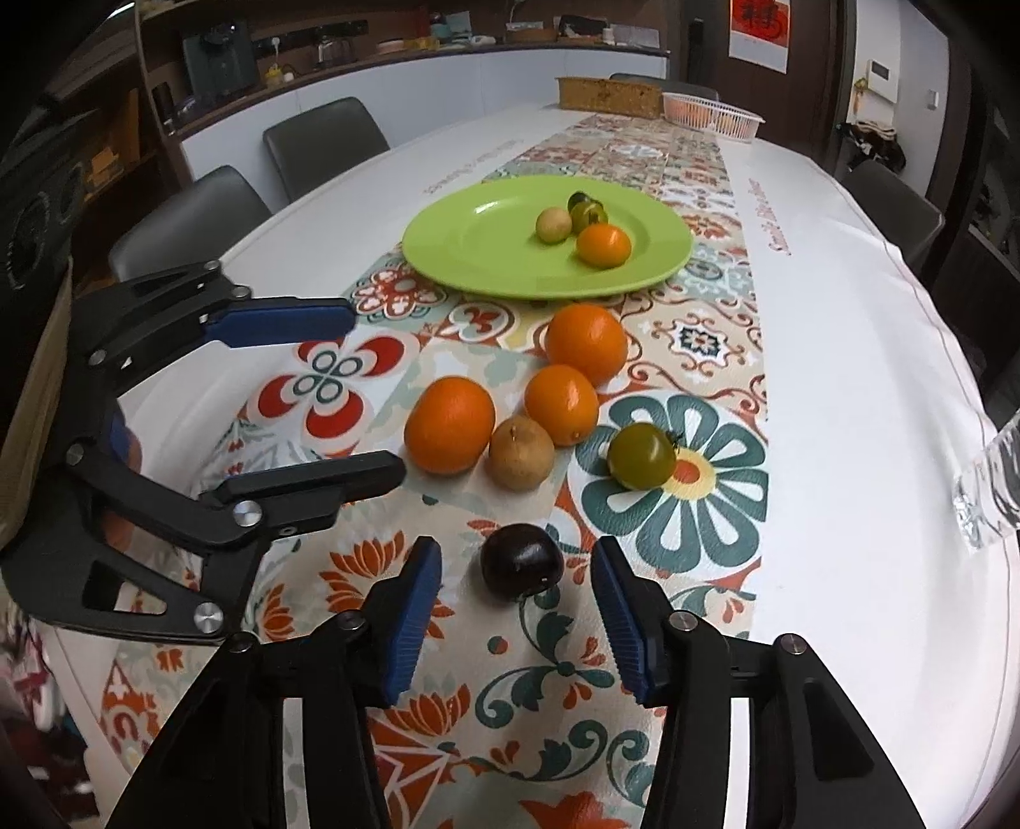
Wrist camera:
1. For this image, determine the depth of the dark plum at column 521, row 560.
12.4 centimeters
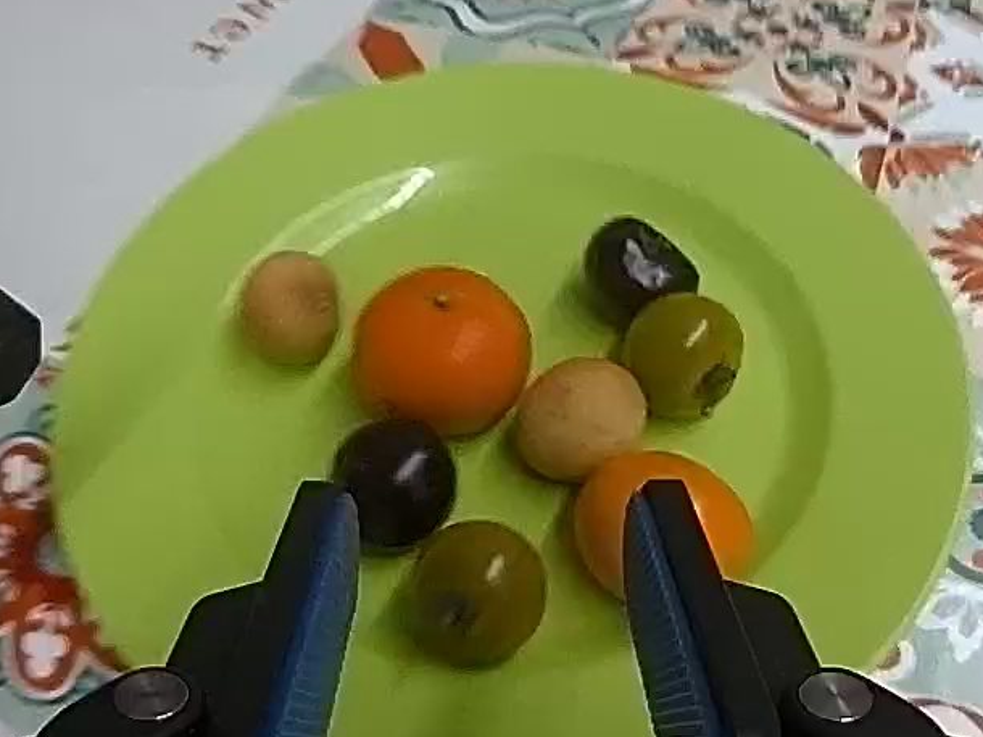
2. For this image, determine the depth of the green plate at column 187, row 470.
22.2 centimeters
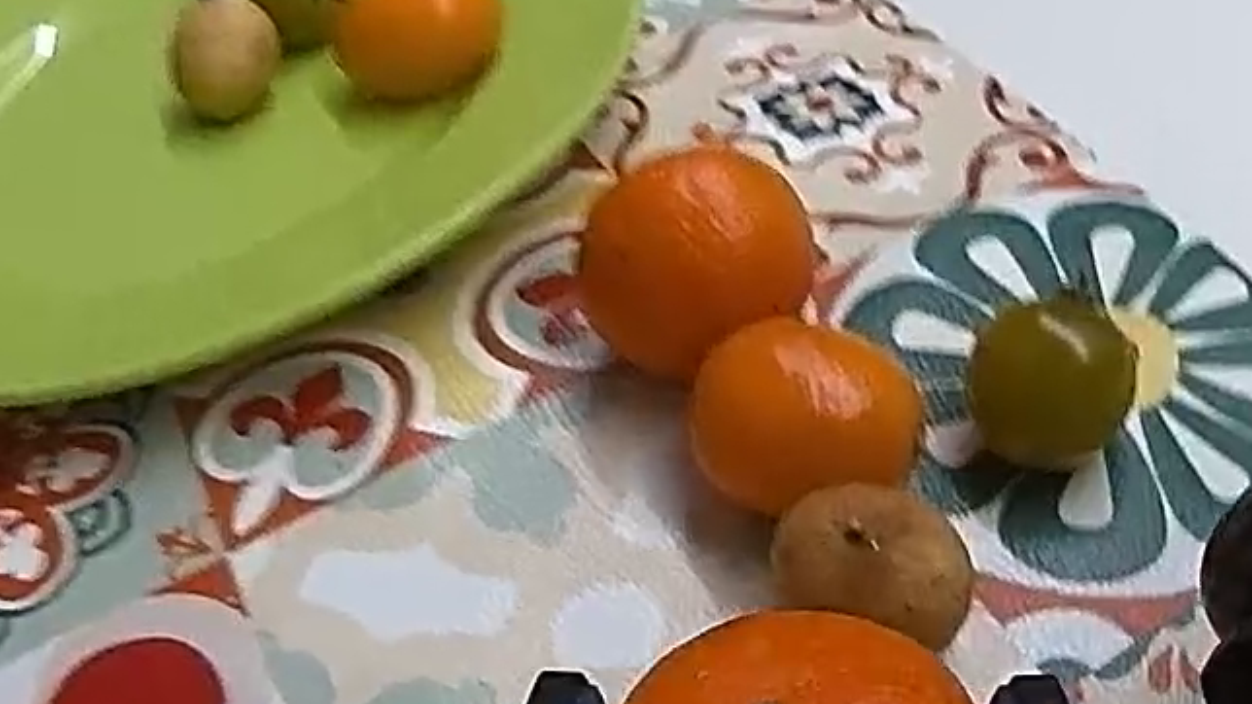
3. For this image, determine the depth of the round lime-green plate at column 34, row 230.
23.0 centimeters
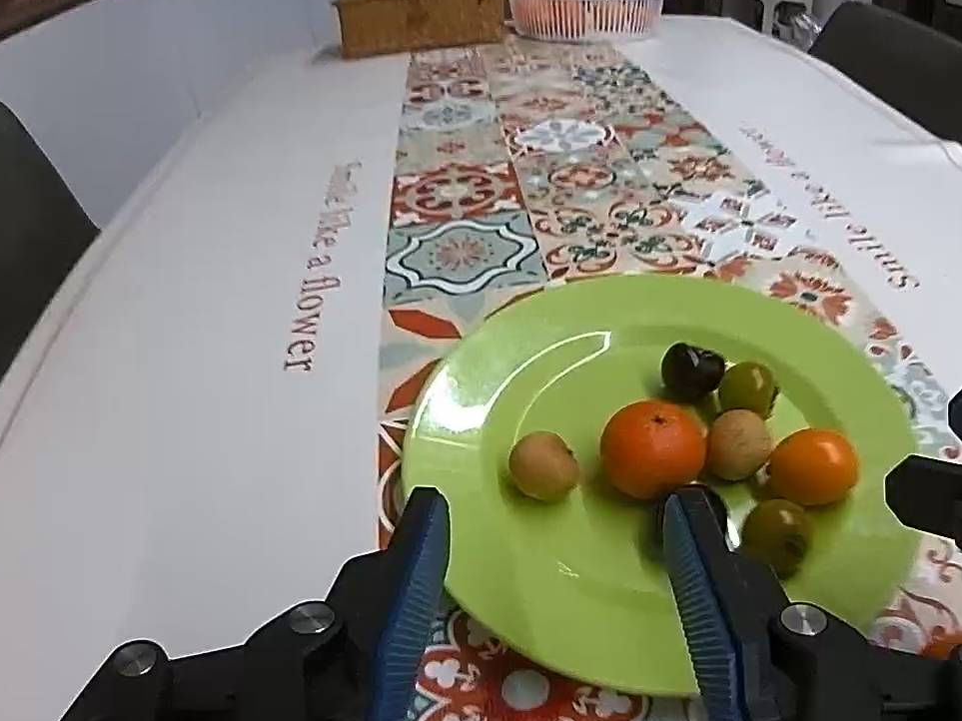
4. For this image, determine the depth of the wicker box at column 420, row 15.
80.9 centimeters
